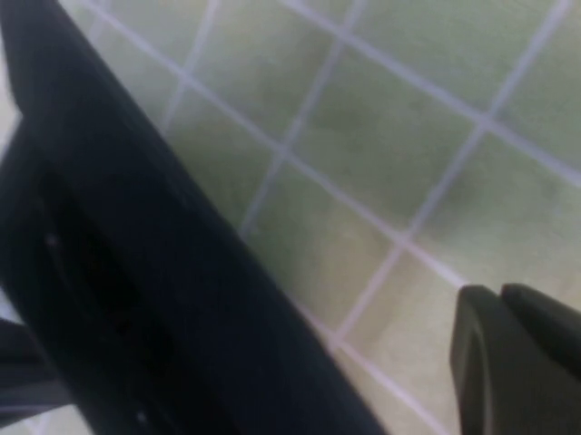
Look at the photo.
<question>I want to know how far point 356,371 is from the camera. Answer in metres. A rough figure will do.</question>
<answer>The depth is 0.19 metres.</answer>
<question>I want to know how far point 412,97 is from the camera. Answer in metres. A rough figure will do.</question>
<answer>The depth is 0.17 metres.</answer>
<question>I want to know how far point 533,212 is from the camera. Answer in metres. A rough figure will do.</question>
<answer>The depth is 0.16 metres.</answer>
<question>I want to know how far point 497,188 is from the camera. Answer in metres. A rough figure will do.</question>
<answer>The depth is 0.17 metres.</answer>
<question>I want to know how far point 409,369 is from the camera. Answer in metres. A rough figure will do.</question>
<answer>The depth is 0.18 metres.</answer>
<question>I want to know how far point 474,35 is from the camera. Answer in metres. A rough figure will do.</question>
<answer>The depth is 0.16 metres.</answer>
